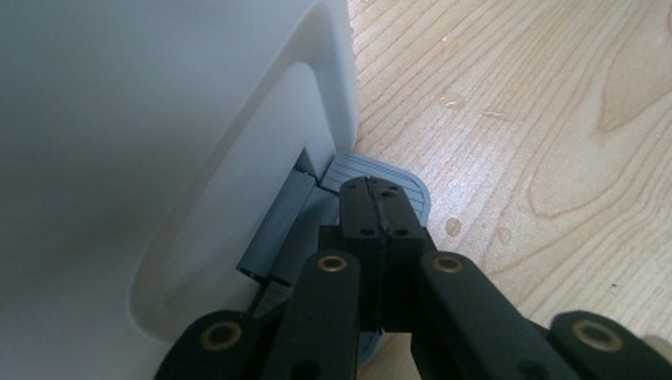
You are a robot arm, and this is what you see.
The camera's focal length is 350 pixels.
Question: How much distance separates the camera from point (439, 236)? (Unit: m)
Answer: 0.119 metres

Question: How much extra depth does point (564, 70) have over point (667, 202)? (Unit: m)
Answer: 0.028 metres

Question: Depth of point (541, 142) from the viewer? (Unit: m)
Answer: 0.128 metres

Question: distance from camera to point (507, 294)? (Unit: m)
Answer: 0.110 metres

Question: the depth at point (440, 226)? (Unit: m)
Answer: 0.121 metres

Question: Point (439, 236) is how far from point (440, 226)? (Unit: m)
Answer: 0.004 metres

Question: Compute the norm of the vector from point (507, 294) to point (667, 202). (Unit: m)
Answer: 0.060 metres

